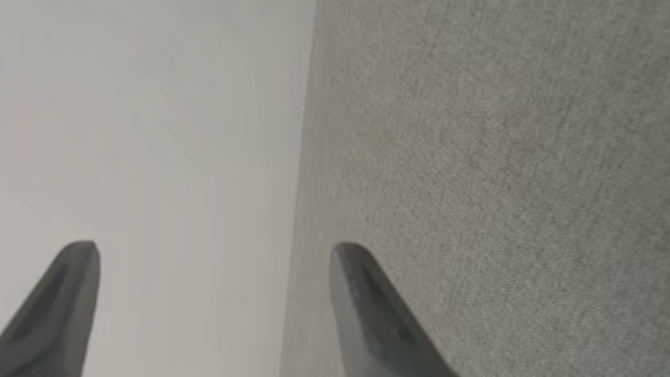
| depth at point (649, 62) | 0.142 m. |
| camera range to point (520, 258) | 0.190 m. |
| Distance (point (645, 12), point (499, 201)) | 0.071 m. |
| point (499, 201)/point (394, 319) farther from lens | Point (499, 201). |
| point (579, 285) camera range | 0.169 m. |
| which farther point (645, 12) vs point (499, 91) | Point (499, 91). |
